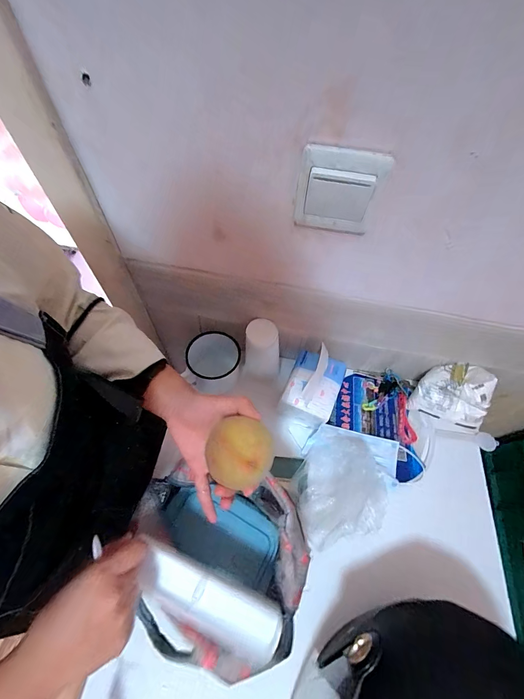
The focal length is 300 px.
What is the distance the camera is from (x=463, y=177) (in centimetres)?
27.9

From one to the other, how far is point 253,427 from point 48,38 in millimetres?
373

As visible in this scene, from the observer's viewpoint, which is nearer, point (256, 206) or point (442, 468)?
point (256, 206)

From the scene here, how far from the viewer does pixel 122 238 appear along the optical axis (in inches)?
16.57

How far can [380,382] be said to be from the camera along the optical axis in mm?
619

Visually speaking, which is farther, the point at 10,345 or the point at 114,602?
the point at 114,602

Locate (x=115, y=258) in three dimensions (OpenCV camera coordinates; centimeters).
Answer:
(-21.7, -13.5, 44.9)

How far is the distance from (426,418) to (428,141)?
491 millimetres

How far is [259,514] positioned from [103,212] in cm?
45.6

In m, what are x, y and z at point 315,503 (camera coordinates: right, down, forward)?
(0.086, 0.245, 0.484)

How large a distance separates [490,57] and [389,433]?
0.538m

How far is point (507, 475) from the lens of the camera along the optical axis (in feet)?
2.516

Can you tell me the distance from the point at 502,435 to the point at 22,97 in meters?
1.084

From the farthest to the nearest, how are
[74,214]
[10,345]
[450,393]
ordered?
1. [450,393]
2. [74,214]
3. [10,345]

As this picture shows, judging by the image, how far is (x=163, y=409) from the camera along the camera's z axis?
359 millimetres

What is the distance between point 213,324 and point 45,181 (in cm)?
30.8

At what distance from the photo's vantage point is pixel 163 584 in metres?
0.332

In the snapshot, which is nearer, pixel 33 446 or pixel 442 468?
pixel 33 446

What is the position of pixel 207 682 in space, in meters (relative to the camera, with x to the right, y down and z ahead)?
(-0.077, 0.471, 0.430)

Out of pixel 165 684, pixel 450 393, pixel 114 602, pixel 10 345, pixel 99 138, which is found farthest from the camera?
pixel 450 393

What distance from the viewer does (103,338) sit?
34.5 centimetres

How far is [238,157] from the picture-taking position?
0.296m

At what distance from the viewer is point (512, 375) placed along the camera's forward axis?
565 millimetres
